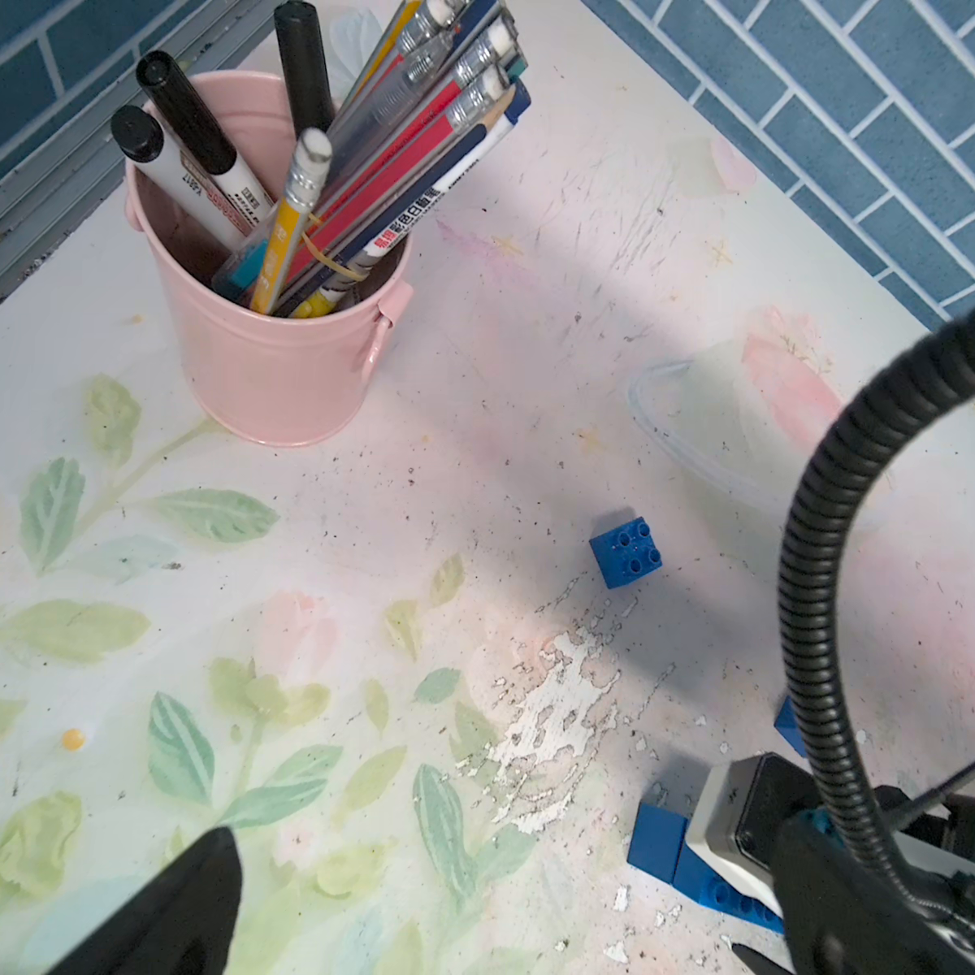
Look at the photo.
Question: To stop the pen cup at 278,374 from being pushed sideways into the small blue brick at 625,550, which side of the pen cup at 278,374 should a stopper go on, left or right, as the camera sees it?
Answer: Right

Question: Measured horizontally, which is nearer the right border of the photo: the small blue brick at 625,550 or the pen cup at 278,374?
Answer: The small blue brick

Question: Treating the picture as a map oriented with north at the top, which is further south: the pen cup at 278,374 or the small blue brick at 625,550?
Answer: The small blue brick

